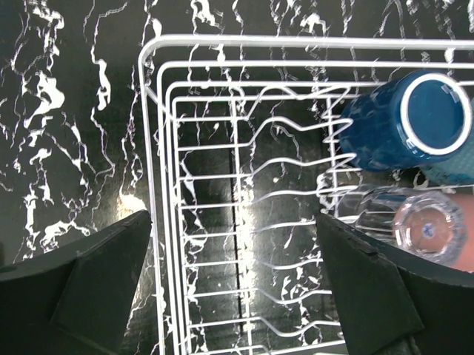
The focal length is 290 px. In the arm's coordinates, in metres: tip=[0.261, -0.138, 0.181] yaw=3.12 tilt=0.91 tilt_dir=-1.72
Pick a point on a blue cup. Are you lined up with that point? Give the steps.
Blue cup: pixel (413, 122)
Going straight down, the gripper lands at: (209, 202)
Offset right in the picture ≈ 0.163 m
Offset up in the picture ≈ 0.074 m
Picture right, in the arm's axes = (cos(yaw), sin(yaw)) = (cos(3.12), sin(3.12)) = (-1.000, 0.022)
Picture up, in the arm's axes = (-sin(yaw), cos(yaw)) = (-0.022, -1.000)
Move = offset right × picture right + offset up × picture up = 0.163 × (-1.000, 0.022) + 0.074 × (-0.022, -1.000) = (-0.165, -0.070) m
Target = tip + move = (0.261, -0.138) + (-0.165, -0.070) = (0.096, -0.208) m
Length of the move = √((-0.165)² + (-0.070)²) = 0.179 m
Lined up (within 0.02 m)? 0.179 ≥ 0.02, so no
